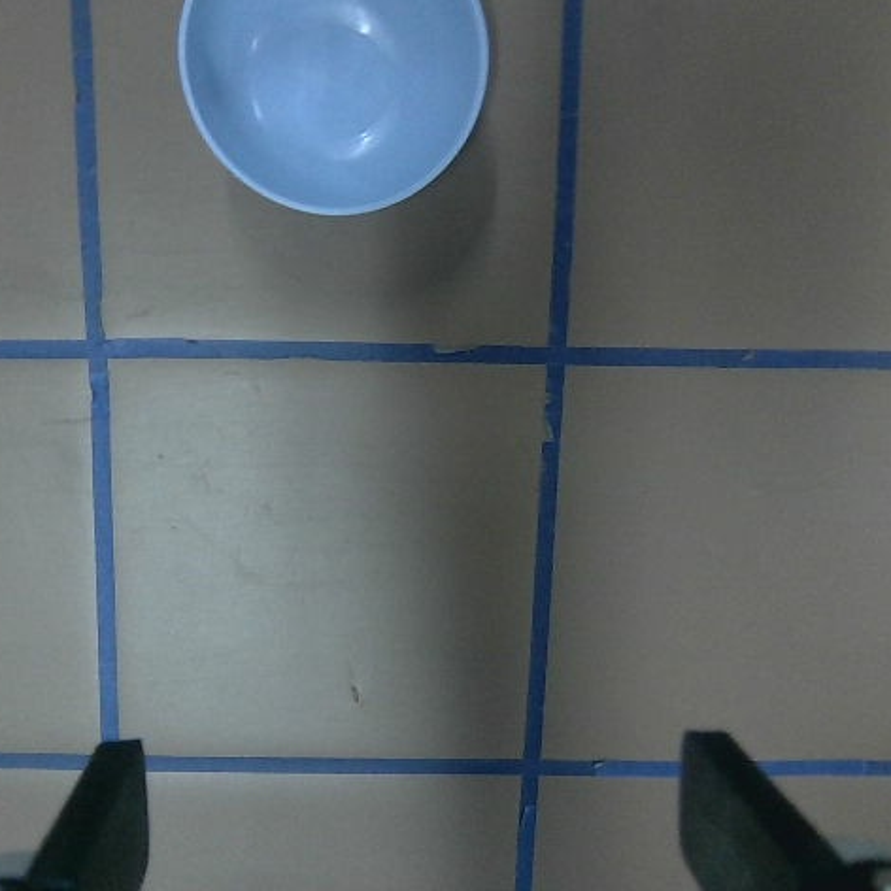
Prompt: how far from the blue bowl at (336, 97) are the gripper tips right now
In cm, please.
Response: 35.2 cm.

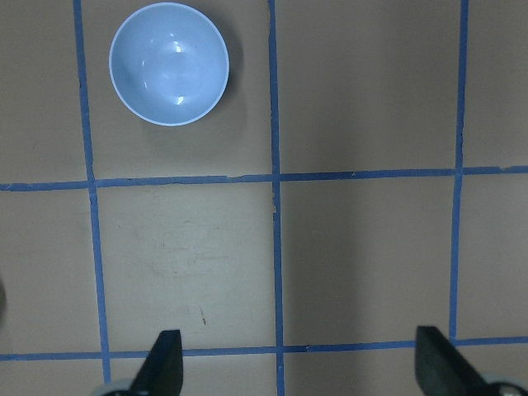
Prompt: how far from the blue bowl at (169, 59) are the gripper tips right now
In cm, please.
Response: 41.2 cm.

